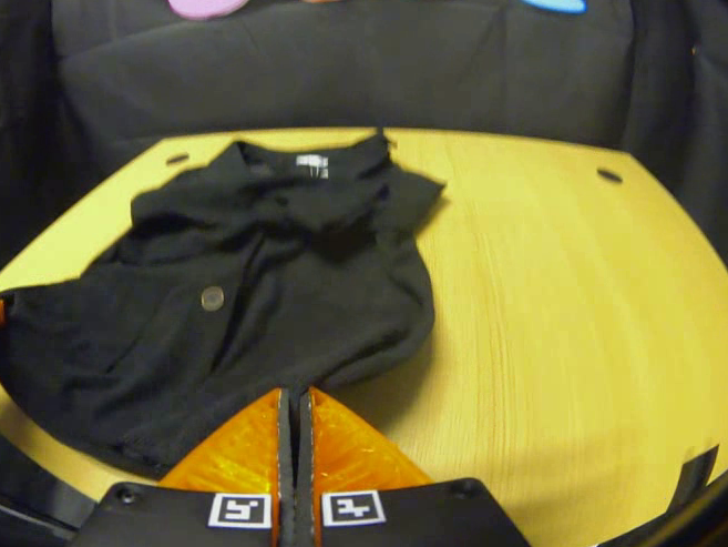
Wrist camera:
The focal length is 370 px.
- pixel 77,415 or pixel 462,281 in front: pixel 77,415
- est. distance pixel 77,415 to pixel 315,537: 0.245 m
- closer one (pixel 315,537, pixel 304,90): pixel 315,537
